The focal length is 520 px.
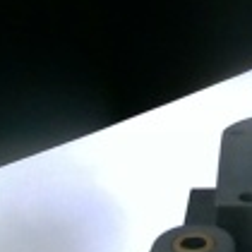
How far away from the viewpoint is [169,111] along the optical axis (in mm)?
568

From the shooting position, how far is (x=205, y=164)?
451mm

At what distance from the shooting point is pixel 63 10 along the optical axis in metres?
1.260

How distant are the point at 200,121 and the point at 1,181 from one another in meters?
0.196

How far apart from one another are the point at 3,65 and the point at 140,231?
3.036ft

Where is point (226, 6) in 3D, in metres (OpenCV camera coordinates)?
(0.275, -0.327, 1.401)

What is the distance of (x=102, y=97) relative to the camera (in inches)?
53.28

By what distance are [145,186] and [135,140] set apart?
0.299ft

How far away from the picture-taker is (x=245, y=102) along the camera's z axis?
1.774 feet

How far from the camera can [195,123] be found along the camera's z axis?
20.77 inches

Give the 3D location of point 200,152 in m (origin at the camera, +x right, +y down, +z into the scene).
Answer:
(0.068, 0.024, 0.471)

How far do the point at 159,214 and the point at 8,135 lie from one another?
941 mm

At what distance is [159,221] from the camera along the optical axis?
392 millimetres

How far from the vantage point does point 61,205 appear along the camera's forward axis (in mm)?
455

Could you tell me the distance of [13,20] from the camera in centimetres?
122.9

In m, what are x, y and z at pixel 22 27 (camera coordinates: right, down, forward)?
(-0.217, -0.218, 1.239)
